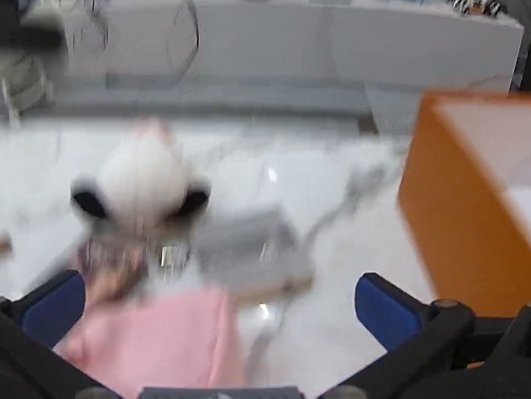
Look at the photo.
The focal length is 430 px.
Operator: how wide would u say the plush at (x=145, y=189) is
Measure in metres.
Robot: roughly 0.08 metres
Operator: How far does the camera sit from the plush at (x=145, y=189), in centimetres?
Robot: roughly 33 centimetres
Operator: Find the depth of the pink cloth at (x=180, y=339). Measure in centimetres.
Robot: roughly 23 centimetres
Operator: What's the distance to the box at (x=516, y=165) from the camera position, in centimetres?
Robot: roughly 36 centimetres
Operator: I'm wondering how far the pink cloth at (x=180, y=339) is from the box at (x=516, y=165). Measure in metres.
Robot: roughly 0.36 metres
